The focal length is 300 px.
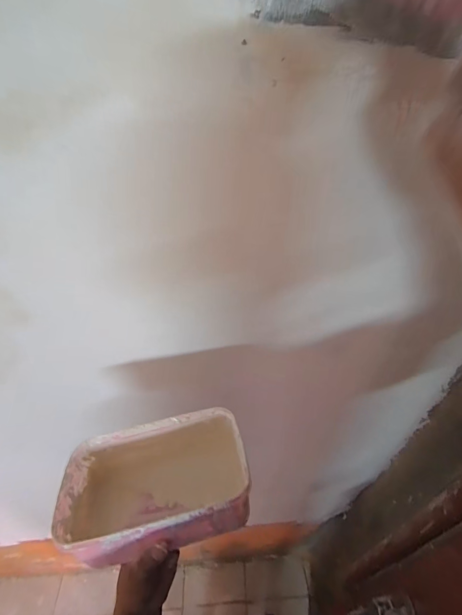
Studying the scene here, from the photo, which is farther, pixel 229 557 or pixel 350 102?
pixel 229 557

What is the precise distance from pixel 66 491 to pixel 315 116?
435mm

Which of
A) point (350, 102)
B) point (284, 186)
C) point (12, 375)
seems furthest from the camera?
point (12, 375)

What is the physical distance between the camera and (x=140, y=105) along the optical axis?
0.277 metres

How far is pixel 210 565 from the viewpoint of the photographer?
4.908ft

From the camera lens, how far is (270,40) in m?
0.241

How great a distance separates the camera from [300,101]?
0.270 meters

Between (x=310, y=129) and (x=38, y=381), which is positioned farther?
(x=38, y=381)

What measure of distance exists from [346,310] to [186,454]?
0.300 m

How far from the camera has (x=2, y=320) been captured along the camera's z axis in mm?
1225

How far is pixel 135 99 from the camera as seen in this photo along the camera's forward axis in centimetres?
27.4

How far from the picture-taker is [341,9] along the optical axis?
23.1 centimetres

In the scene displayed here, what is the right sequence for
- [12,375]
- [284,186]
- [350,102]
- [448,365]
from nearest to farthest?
[350,102]
[284,186]
[448,365]
[12,375]

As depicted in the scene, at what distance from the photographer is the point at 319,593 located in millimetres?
1458

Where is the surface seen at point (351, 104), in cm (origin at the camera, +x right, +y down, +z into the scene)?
(10.8, -18.2, 27.3)

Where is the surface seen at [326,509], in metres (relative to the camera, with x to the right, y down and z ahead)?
(0.346, 0.734, 1.105)

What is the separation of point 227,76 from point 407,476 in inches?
37.56

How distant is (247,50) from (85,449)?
0.423m

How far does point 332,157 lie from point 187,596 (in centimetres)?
190.7

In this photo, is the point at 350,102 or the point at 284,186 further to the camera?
the point at 284,186

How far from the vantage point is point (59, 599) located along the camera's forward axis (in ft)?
4.856

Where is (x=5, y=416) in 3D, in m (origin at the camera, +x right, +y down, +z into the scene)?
(-1.064, 0.514, 1.438)

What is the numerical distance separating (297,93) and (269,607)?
6.651 ft
